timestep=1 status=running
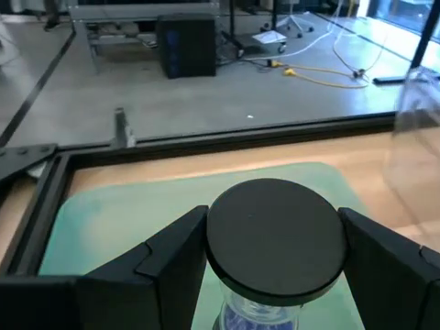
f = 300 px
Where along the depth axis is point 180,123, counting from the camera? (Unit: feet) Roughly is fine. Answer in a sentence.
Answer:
The distance from the camera to point 180,123 is 7ft.
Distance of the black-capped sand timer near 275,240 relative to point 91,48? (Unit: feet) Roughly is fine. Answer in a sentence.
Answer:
The direct distance between point 91,48 and the black-capped sand timer near 275,240 works out to 11ft.
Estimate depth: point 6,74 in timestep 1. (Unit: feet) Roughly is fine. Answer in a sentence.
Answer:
Point 6,74 in timestep 1 lies at roughly 9ft from the camera.
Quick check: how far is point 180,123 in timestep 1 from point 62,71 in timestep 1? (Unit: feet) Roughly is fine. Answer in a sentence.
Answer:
The Euclidean distance from point 180,123 in timestep 1 to point 62,71 in timestep 1 measures 5ft.
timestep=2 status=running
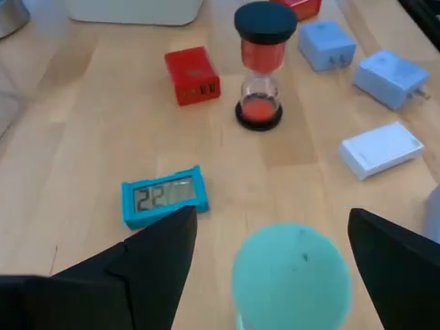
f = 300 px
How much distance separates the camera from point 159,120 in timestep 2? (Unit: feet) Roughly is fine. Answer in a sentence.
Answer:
Point 159,120 in timestep 2 lies at roughly 1ft from the camera.
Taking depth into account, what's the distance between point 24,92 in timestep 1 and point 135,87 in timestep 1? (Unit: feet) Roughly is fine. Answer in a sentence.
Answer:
The direct distance between point 24,92 in timestep 1 and point 135,87 in timestep 1 works out to 3ft.
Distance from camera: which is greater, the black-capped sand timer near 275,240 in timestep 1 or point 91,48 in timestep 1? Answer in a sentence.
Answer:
As for the black-capped sand timer near 275,240 in timestep 1 and point 91,48 in timestep 1, the farther away is point 91,48 in timestep 1.
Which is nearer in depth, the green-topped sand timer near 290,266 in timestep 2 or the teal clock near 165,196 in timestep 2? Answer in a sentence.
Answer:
Of the green-topped sand timer near 290,266 in timestep 2 and the teal clock near 165,196 in timestep 2, nearest the camera position is the green-topped sand timer.
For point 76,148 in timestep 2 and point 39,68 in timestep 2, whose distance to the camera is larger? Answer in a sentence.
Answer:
Depth comparison of point 76,148 in timestep 2 and point 39,68 in timestep 2: the farther is point 39,68 in timestep 2.
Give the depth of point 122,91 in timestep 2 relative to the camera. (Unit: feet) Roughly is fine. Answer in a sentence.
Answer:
Point 122,91 in timestep 2 is at a depth of 1ft.
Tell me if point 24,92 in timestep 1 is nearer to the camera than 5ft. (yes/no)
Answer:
no
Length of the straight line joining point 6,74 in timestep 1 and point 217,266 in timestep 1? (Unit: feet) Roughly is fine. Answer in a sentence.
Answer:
Point 6,74 in timestep 1 and point 217,266 in timestep 1 sit about 11ft from each other.
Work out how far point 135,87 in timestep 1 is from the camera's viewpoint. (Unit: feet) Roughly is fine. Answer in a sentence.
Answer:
Point 135,87 in timestep 1 is at a depth of 8ft.
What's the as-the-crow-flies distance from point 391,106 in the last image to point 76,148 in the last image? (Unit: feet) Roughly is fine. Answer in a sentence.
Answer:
Measured point to point, point 391,106 in the last image and point 76,148 in the last image are 1ft apart.
